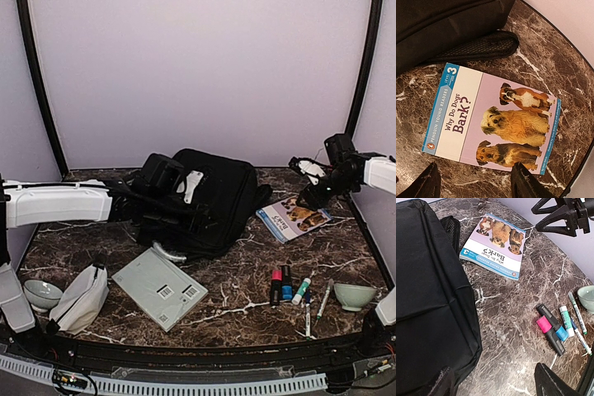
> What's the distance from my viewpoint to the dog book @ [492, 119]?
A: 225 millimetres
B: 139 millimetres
A
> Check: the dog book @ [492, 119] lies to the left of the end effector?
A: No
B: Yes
A
